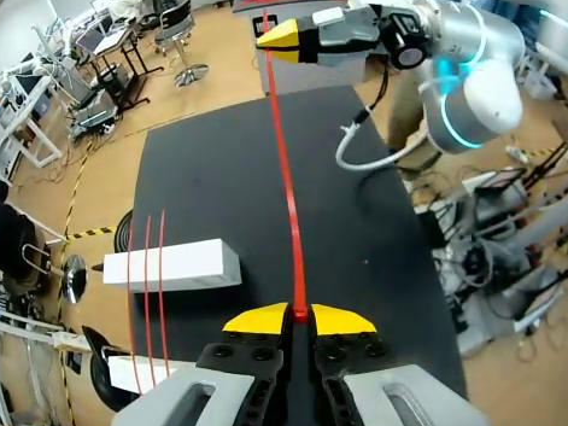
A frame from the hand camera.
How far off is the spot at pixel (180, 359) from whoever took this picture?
17.3 inches

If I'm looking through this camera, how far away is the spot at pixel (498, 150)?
55.6 inches

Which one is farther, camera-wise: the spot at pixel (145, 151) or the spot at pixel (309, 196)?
The spot at pixel (145, 151)

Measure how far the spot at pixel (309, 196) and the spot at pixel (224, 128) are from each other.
13.0 inches

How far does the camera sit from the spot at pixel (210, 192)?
23.7 inches

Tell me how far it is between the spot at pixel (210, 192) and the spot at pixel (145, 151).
12.2 inches

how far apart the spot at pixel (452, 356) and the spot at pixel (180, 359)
21.9 inches

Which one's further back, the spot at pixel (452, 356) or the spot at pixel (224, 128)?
The spot at pixel (224, 128)

